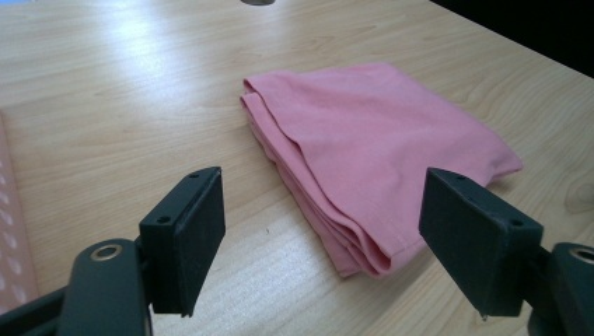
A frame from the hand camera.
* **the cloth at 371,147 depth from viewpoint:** 204 mm
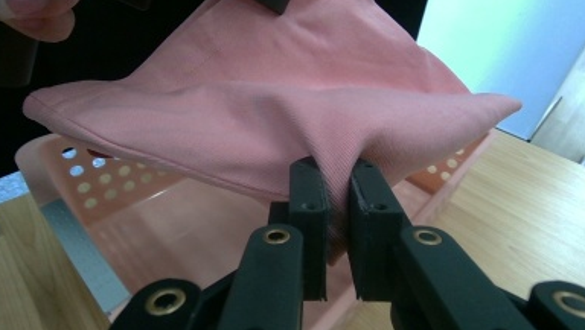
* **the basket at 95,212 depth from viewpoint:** 265 mm
